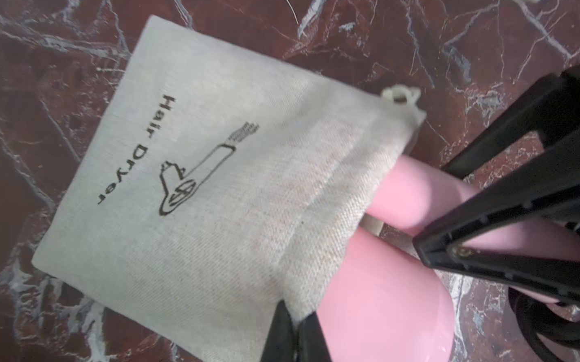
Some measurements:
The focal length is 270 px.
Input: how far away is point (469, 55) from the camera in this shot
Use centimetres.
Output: 23.3 centimetres.
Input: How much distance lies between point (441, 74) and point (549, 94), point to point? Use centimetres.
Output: 13.4 centimetres.
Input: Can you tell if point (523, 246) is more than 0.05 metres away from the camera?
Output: Yes.
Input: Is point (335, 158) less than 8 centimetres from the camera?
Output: No.
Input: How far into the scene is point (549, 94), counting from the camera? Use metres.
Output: 0.112 metres.
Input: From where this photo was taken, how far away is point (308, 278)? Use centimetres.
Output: 9.1 centimetres.
